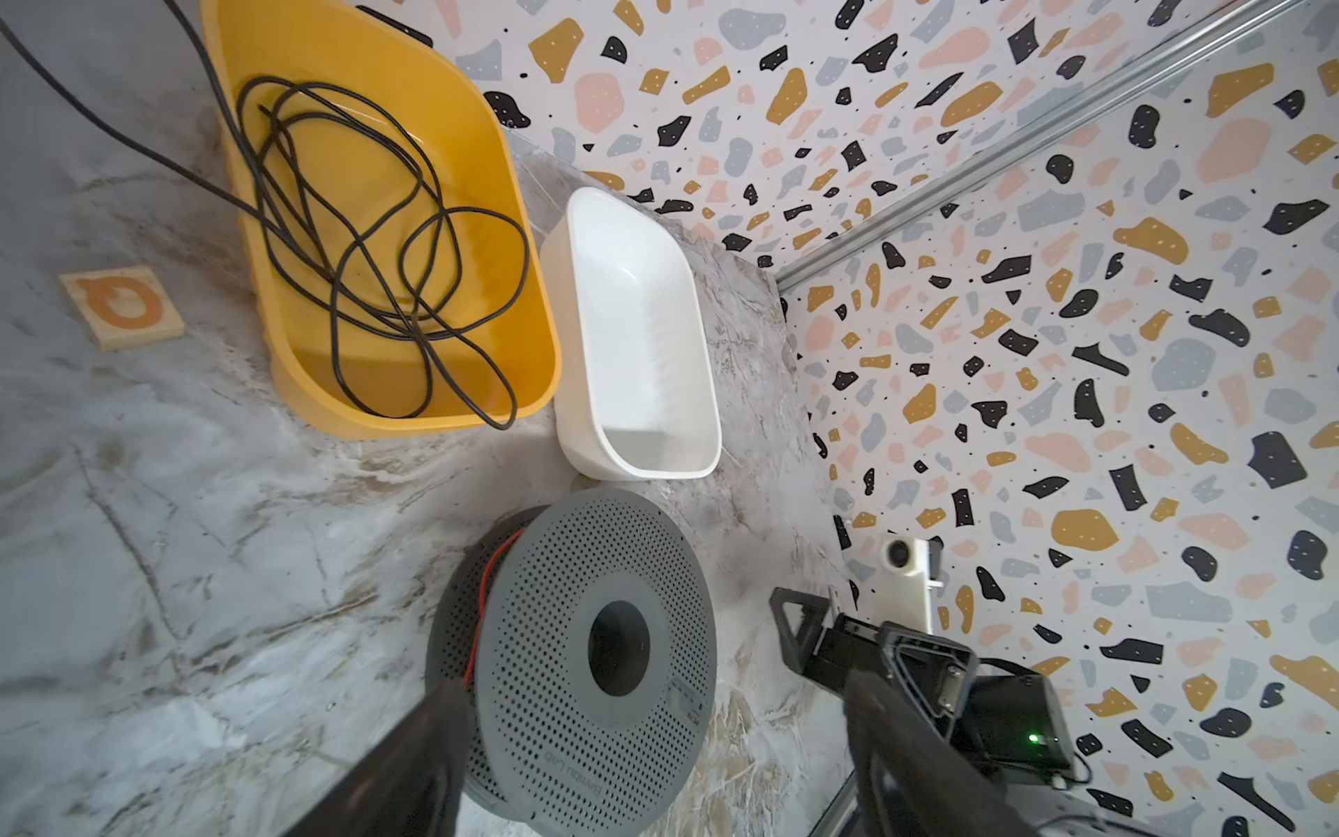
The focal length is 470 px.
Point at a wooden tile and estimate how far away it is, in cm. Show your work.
Location: (123, 307)
Edges: (116, 269), (131, 346)
Apparent size = √((131 − 116)² + (346 − 269)²) = 78 px
True size ≈ 3.5 cm
Distance from the camera = focal length × true size ÷ apparent size = 470 × 3.5 ÷ 78 = 21.1 cm
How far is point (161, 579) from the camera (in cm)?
21.3
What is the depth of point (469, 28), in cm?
37.9
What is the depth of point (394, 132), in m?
0.34
